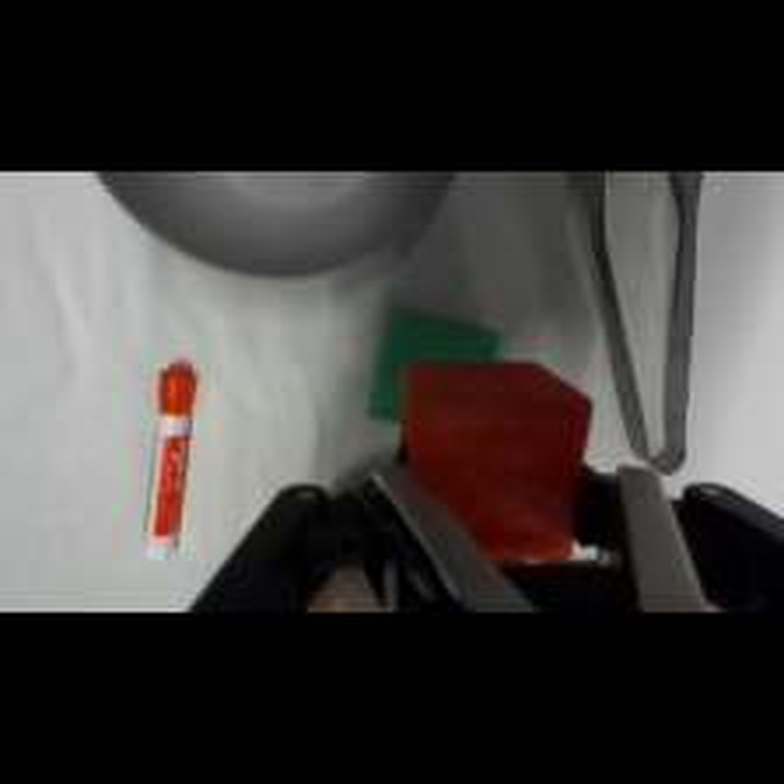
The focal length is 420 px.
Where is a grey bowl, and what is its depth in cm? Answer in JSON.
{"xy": [281, 218], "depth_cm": 23.6}
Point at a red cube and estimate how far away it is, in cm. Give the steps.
Pixel: (495, 456)
Opposite edges: (407, 462), (582, 462)
Size in pixels = 582 - 407 = 175 px
True size ≈ 5.1 cm
Depth = focal length × true size / size in pixels = 420 × 5.1 / 175 = 12.2 cm
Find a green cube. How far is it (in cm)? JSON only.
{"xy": [418, 351], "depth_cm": 20.2}
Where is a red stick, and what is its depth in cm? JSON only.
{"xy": [169, 460], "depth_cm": 25.7}
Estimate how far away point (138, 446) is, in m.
0.268
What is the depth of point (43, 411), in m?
0.264
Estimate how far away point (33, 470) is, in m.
0.272
